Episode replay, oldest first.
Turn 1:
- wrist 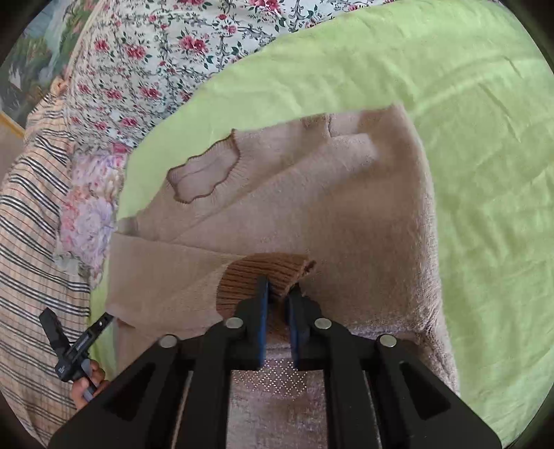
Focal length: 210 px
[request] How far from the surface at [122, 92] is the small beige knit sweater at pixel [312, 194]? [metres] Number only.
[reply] 0.487
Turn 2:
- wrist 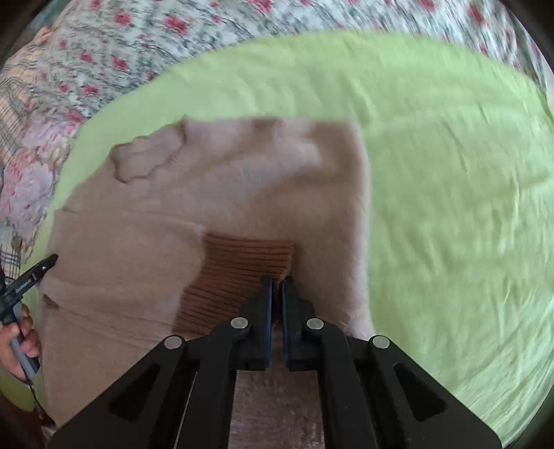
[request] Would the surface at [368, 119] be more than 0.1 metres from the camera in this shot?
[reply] yes
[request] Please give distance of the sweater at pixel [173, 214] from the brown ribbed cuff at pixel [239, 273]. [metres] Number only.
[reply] 0.090
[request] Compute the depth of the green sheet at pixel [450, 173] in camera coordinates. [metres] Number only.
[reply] 0.134
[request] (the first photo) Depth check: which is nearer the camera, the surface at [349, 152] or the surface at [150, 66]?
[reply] surface at [349, 152]
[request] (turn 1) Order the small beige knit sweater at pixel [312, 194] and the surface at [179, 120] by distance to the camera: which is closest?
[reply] small beige knit sweater at pixel [312, 194]
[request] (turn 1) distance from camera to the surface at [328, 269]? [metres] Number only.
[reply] 0.126
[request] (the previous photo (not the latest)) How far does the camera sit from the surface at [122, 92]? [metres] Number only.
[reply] 0.309
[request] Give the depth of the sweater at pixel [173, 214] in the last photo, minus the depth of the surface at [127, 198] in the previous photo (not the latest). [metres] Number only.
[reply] -0.269
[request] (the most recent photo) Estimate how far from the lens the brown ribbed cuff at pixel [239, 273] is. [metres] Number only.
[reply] 0.135
